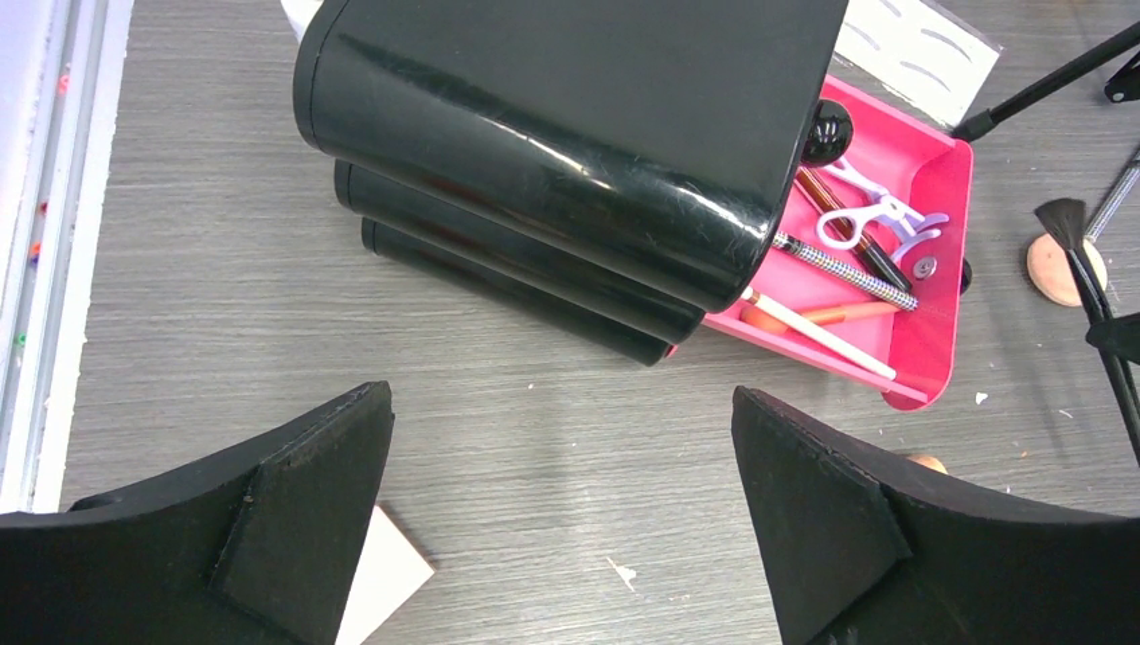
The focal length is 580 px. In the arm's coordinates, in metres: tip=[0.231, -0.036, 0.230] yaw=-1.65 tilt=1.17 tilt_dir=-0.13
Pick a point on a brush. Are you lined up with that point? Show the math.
Brush: at (1058, 214)
Spot straight below the gripper: (523, 458)
Offset right in the picture ≈ 0.324 m
Offset up in the picture ≈ 0.141 m
Picture right, in the arm's axes = (cos(yaw), sin(yaw)) = (cos(-1.65), sin(-1.65)) = (-0.079, -0.997)
Picture up, in the arm's axes = (-sin(yaw), cos(yaw)) = (0.997, -0.079)
Move = offset right × picture right + offset up × picture up = 0.324 × (-0.079, -0.997) + 0.141 × (0.997, -0.079) = (0.115, -0.334) m
Target = tip + move = (0.231, -0.036) + (0.115, -0.334) = (0.346, -0.370) m
Length of the move = √(0.115² + (-0.334)²) = 0.353 m
Lined up (within 0.02 m)? 0.353 ≥ 0.02, so no
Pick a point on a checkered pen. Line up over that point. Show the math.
Checkered pen: at (805, 251)
Spot straight below the gripper: (523, 458)
Offset right in the picture ≈ 0.159 m
Offset up in the picture ≈ 0.112 m
Picture right, in the arm's axes = (cos(yaw), sin(yaw)) = (cos(-1.65), sin(-1.65)) = (-0.079, -0.997)
Picture up, in the arm's axes = (-sin(yaw), cos(yaw)) = (0.997, -0.079)
Move = offset right × picture right + offset up × picture up = 0.159 × (-0.079, -0.997) + 0.112 × (0.997, -0.079) = (0.099, -0.167) m
Target = tip + move = (0.231, -0.036) + (0.099, -0.167) = (0.330, -0.203) m
Length of the move = √(0.099² + (-0.167)²) = 0.194 m
Lined up already (within 0.02 m)? 0.194 ≥ 0.02, so no
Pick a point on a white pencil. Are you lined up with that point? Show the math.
White pencil: at (765, 303)
Spot straight below the gripper: (523, 458)
Offset right in the picture ≈ 0.124 m
Offset up in the picture ≈ 0.074 m
Picture right, in the arm's axes = (cos(yaw), sin(yaw)) = (cos(-1.65), sin(-1.65)) = (-0.079, -0.997)
Picture up, in the arm's axes = (-sin(yaw), cos(yaw)) = (0.997, -0.079)
Move = offset right × picture right + offset up × picture up = 0.124 × (-0.079, -0.997) + 0.074 × (0.997, -0.079) = (0.064, -0.129) m
Target = tip + move = (0.231, -0.036) + (0.064, -0.129) = (0.295, -0.165) m
Length of the move = √(0.064² + (-0.129)²) = 0.144 m
Lined up (within 0.02 m)? 0.144 ≥ 0.02, so no
